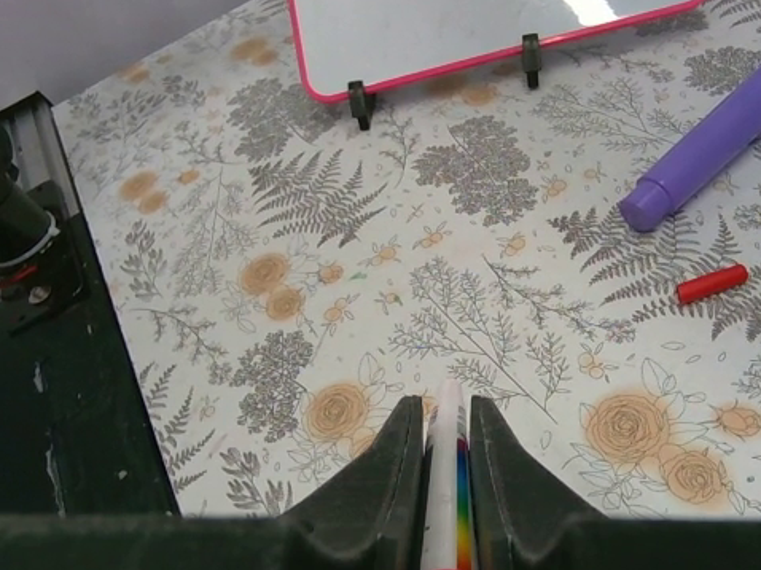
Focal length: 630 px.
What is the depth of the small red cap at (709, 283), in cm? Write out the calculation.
True size ≈ 4.2 cm
Endpoints: (678, 295), (747, 270)
Size in pixels = √((747 − 678)² + (295 − 270)²) = 73 px
Depth = focal length × true size / size in pixels = 630 × 4.2 / 73 = 36.2 cm
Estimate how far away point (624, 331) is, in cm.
36.5
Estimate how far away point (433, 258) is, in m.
0.435
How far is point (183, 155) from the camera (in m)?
0.595
